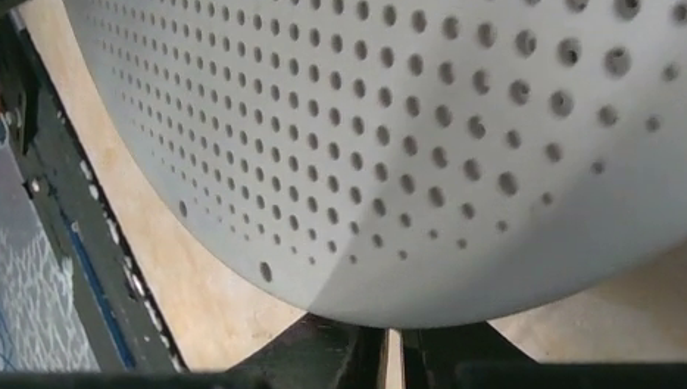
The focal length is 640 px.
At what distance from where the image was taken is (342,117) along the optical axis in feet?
0.267

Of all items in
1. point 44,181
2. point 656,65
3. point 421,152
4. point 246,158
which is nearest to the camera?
point 656,65

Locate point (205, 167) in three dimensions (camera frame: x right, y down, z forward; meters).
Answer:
(-0.023, -0.005, 0.110)

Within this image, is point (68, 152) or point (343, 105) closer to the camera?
point (343, 105)

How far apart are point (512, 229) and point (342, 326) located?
0.035m

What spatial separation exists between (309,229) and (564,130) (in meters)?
0.042

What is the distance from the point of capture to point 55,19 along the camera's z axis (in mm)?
399

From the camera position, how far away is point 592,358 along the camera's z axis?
14.1cm

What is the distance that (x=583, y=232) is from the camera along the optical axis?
6.3cm

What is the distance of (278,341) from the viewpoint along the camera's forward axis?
0.091 meters

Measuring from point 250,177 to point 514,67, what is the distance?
49 mm

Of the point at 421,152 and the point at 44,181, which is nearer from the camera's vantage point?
the point at 421,152

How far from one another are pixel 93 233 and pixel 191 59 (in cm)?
34.2

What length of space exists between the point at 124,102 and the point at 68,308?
40.9cm

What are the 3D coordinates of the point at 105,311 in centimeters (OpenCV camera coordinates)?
(-14.8, 7.3, 42.2)

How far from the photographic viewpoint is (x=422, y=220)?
76mm

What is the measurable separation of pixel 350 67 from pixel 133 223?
307mm

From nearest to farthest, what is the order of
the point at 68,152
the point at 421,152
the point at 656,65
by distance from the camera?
the point at 656,65
the point at 421,152
the point at 68,152

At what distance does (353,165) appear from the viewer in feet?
0.269

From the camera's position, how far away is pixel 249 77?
0.094 m

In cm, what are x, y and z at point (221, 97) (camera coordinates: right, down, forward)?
(-1.9, -1.5, 10.1)

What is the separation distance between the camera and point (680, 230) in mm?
57

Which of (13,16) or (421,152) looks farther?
(13,16)
